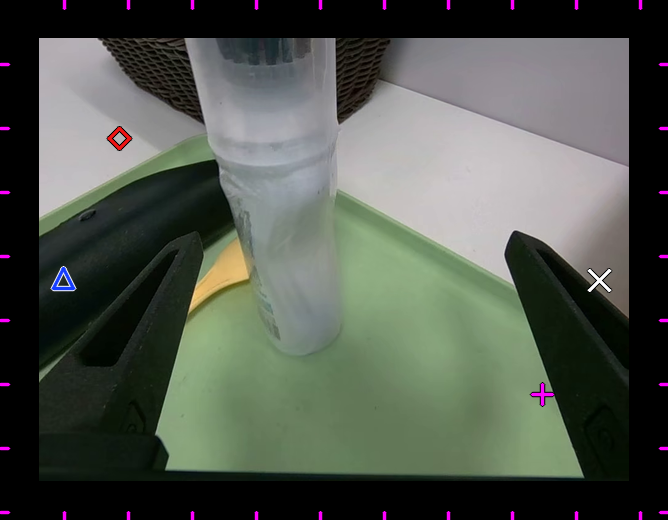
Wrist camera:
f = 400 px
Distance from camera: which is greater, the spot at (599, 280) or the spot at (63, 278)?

Probably the spot at (599, 280).

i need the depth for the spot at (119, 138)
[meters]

The camera is 0.356 m from the spot at (119, 138).

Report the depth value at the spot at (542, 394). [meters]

It's roughly 0.194 m from the lens.

